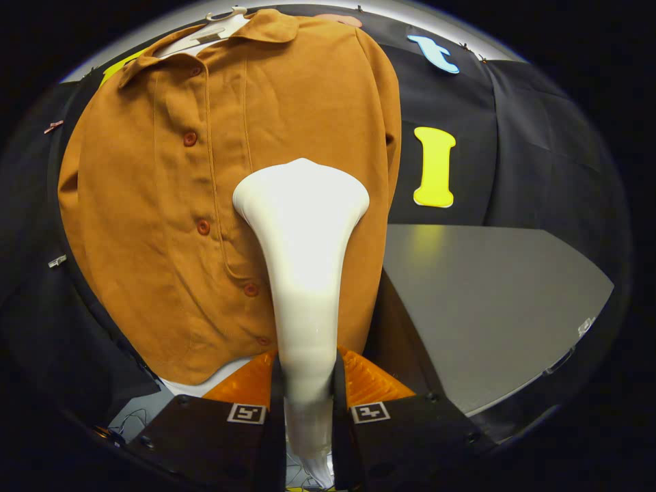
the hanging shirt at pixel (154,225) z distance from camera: 0.17 m.
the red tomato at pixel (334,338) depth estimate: Not found.
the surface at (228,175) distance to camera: 0.17 m.
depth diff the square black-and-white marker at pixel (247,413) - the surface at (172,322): -0.15 m.
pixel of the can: Not in this picture.
